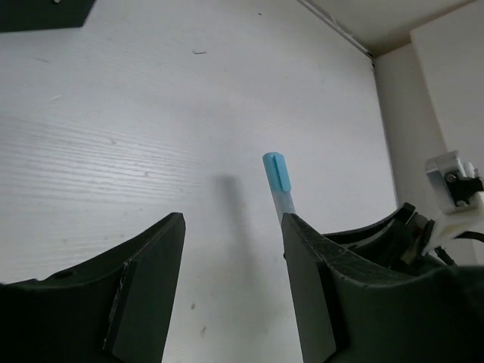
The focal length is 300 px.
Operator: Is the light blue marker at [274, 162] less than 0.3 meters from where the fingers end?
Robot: yes
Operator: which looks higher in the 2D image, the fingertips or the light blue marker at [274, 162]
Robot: the light blue marker at [274, 162]
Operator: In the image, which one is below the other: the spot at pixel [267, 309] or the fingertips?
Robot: the spot at pixel [267, 309]
